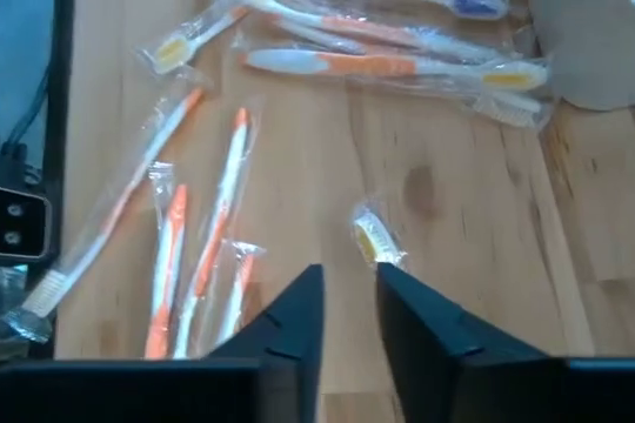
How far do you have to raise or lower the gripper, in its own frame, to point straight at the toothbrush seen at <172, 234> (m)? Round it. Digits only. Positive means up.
-0.04
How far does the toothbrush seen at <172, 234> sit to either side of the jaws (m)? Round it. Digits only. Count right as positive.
-0.10
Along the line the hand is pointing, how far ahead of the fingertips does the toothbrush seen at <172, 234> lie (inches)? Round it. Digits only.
5
